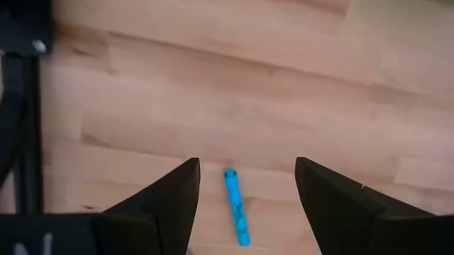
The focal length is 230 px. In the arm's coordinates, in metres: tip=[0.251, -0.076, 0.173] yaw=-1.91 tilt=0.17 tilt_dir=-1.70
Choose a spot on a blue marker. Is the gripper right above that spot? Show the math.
Blue marker: pixel (230, 177)
Spot straight below the gripper: (211, 98)
Offset right in the picture: about 0.023 m
Offset up in the picture: about -0.107 m
Picture right, in the arm's axes = (cos(yaw), sin(yaw)) = (cos(-1.91), sin(-1.91)) = (-0.333, -0.943)
Picture up, in the arm's axes = (-sin(yaw), cos(yaw)) = (0.943, -0.333)
Move = offset right * picture right + offset up * picture up = 0.023 * (-0.333, -0.943) + (-0.107) * (0.943, -0.333) = (-0.109, 0.014) m
Goal = tip + move = (0.251, -0.076) + (-0.109, 0.014) = (0.142, -0.062) m
Length of the move = sqrt((-0.109)^2 + 0.014^2) = 0.110 m
Lined up (within 0.02 m)? 0.110 >= 0.02, so no
